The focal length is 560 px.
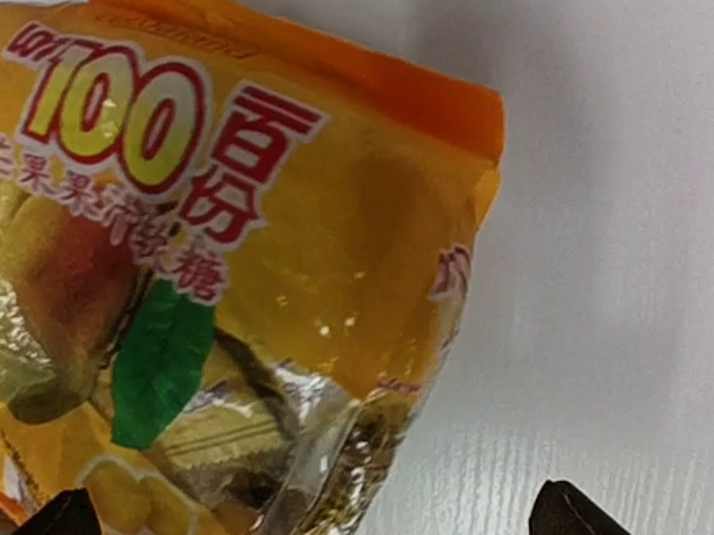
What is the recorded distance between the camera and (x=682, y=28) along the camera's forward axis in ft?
0.428

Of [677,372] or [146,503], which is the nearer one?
[146,503]

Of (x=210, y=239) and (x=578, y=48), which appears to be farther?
(x=578, y=48)

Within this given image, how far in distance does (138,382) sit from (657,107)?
0.146m

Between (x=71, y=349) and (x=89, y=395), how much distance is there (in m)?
0.011

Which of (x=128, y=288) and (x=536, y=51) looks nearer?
(x=128, y=288)

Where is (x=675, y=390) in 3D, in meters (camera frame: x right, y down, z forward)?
(0.089, 0.035, 0.138)

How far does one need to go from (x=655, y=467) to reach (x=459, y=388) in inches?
2.51

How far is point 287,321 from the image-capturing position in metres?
0.098

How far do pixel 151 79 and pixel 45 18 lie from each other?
1.53 inches

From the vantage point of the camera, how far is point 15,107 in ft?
0.348

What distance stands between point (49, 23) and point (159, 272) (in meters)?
0.066

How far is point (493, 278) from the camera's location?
0.149m

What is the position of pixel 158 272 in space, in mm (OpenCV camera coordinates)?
(-38, 1, 104)

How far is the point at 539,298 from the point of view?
0.146m

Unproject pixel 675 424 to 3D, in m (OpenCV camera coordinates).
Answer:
(0.090, 0.045, 0.138)

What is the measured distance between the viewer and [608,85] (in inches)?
5.41

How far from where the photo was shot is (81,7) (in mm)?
112

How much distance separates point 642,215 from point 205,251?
0.111m

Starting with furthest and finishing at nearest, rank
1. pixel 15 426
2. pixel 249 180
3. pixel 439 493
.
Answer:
pixel 439 493 → pixel 15 426 → pixel 249 180

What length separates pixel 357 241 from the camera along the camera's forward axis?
3.89 inches

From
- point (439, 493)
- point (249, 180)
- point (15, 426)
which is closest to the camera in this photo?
point (249, 180)

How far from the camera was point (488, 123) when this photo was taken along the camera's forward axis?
0.382ft
